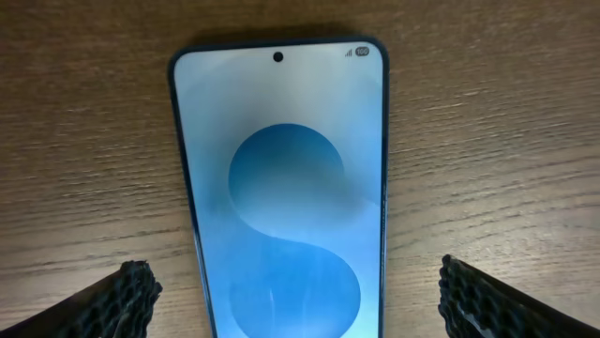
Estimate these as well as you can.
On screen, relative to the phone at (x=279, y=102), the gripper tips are lower.
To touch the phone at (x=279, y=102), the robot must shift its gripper 6 mm to the left, 46 mm up and 36 mm forward.
